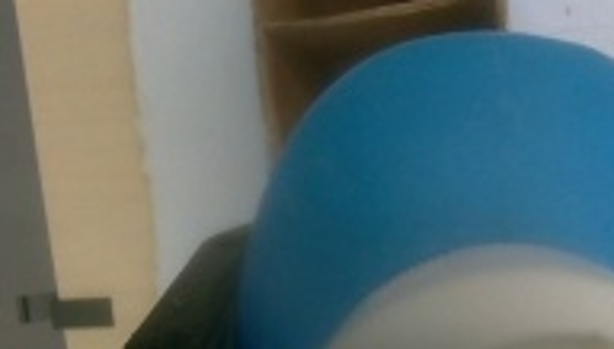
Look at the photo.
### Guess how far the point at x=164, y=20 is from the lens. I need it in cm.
47.7cm

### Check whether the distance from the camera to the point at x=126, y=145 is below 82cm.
yes

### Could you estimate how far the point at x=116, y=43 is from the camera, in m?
0.491m

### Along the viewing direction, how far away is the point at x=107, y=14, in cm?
49.2cm

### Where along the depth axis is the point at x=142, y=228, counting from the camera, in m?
0.495m

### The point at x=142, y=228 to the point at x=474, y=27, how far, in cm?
29.7cm

